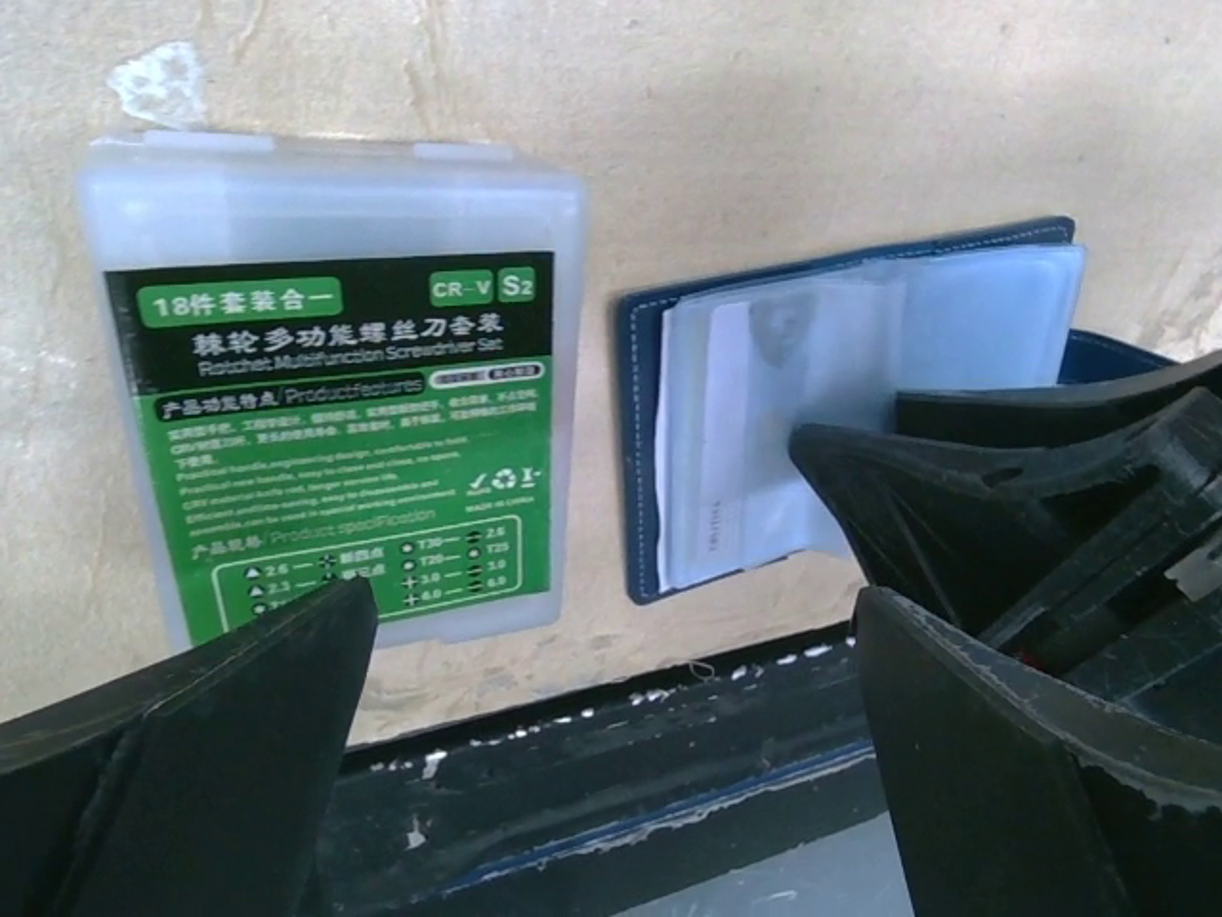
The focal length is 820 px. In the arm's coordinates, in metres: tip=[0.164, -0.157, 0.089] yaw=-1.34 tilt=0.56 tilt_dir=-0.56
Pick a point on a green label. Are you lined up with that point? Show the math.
Green label: at (346, 430)
Where the gripper would land: (541, 500)
Offset right in the picture ≈ -0.039 m
Offset up in the picture ≈ 0.023 m
Picture right, in the arm's axes = (cos(yaw), sin(yaw)) = (cos(-1.34), sin(-1.34)) = (0.229, -0.973)
Picture up, in the arm's axes = (-sin(yaw), cos(yaw)) = (0.973, 0.229)
Move = offset right * picture right + offset up * picture up = -0.039 * (0.229, -0.973) + 0.023 * (0.973, 0.229) = (0.013, 0.043) m
Target = tip + move = (0.164, -0.157) + (0.013, 0.043) = (0.177, -0.114) m
Length of the move = sqrt(0.013^2 + 0.043^2) = 0.045 m
Lined up (within 0.02 m)? 0.045 >= 0.02, so no
